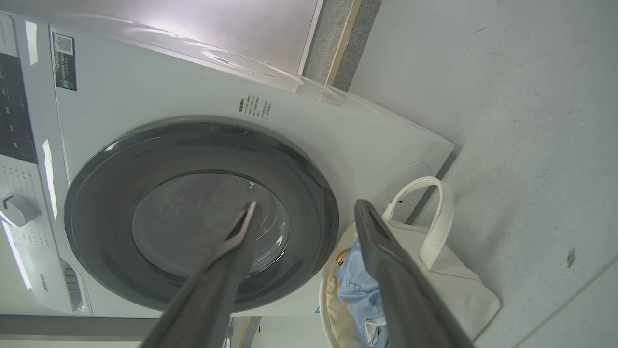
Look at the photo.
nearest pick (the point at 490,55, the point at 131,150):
The point at 131,150.
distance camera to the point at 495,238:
441 millimeters.
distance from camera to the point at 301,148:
432 millimeters.
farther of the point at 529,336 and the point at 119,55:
The point at 529,336.
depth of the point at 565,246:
344 millimeters.
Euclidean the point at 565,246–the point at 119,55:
701 millimeters.
